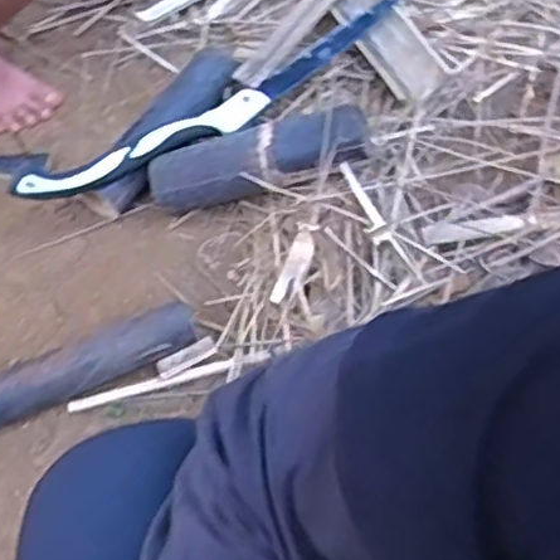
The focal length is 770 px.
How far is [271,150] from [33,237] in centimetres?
32.8

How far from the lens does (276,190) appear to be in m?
0.924

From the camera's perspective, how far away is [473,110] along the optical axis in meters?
1.042

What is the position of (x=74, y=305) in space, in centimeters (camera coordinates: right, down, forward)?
(-24.5, 2.7, 94.7)

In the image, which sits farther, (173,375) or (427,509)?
(173,375)

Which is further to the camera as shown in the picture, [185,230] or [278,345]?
[185,230]

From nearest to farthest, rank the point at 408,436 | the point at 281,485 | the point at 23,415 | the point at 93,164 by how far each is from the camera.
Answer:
the point at 408,436
the point at 281,485
the point at 23,415
the point at 93,164

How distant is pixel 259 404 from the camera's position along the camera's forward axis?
34.4 cm

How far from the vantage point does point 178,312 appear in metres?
0.878

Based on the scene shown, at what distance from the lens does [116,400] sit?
885mm

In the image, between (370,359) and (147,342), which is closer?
(370,359)

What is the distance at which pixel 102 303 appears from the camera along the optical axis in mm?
941

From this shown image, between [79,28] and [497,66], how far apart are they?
2.084 feet

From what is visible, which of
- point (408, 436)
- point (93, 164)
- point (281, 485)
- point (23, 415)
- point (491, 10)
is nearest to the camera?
point (408, 436)

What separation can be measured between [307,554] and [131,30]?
0.972 meters

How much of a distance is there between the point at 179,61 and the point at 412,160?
0.381 metres

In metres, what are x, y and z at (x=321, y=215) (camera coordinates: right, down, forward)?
(0.050, -0.079, 0.922)

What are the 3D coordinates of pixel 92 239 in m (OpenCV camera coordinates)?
(-0.236, -0.054, 0.986)

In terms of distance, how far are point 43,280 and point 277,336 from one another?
308 millimetres

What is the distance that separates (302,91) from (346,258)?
1.060 ft

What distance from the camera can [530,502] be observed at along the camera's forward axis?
223mm

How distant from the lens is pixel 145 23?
114.4cm

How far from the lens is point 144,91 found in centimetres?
111.1
